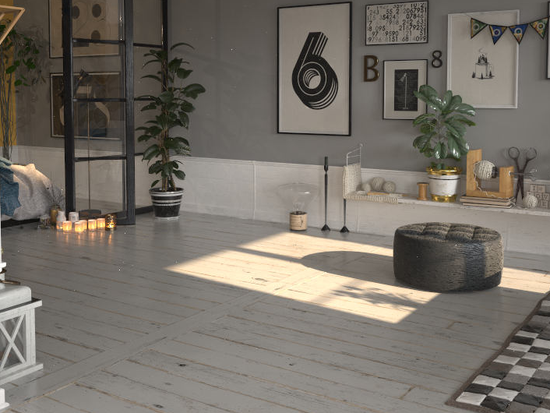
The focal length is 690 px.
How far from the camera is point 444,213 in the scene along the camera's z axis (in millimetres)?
5964

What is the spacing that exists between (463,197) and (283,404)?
123 inches

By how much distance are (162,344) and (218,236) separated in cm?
266

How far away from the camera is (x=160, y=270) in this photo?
16.7 ft

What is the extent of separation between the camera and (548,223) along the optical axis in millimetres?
5492

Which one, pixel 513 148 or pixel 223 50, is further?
pixel 223 50

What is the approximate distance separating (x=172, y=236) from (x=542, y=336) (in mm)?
3506

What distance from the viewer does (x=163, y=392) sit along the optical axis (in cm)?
305

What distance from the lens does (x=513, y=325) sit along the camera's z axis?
12.7 feet

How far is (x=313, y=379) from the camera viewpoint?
10.4 feet

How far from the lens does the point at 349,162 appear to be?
641 cm

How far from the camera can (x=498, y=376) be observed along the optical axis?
3138mm

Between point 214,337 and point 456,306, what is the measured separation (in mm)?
1494

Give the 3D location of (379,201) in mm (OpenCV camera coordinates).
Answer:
(897, -46, 5956)

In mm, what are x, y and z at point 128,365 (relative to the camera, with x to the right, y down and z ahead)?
(-685, 739, 3341)

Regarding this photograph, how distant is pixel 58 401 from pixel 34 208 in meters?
4.04

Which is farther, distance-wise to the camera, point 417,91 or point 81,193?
point 81,193

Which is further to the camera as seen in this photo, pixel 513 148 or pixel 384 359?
pixel 513 148

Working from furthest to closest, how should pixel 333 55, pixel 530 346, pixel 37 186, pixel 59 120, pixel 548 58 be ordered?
pixel 59 120 → pixel 37 186 → pixel 333 55 → pixel 548 58 → pixel 530 346

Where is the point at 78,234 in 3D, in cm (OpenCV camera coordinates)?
(-178, 25, 632)

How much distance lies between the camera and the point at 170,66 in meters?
6.84

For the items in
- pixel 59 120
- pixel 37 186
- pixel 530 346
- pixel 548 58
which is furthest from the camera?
pixel 59 120

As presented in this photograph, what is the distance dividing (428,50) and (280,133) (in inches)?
66.7
